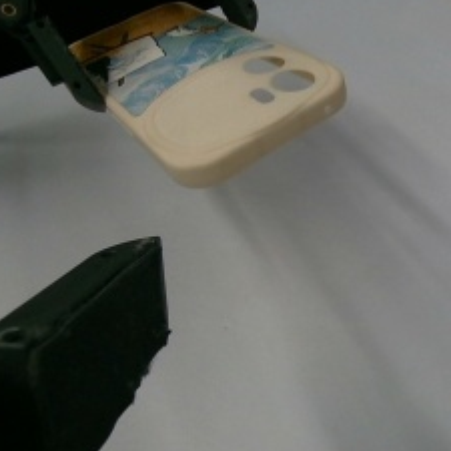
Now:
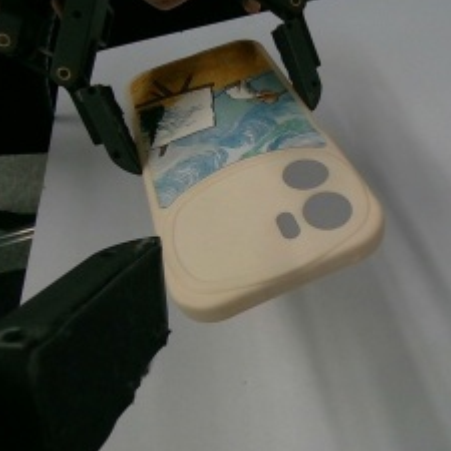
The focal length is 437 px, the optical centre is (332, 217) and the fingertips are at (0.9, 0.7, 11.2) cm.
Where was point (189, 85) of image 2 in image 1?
[127, 38]
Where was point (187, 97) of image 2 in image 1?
[129, 45]
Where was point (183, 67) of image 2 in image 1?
[116, 29]
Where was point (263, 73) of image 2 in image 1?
[197, 17]
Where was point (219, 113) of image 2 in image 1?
[166, 47]
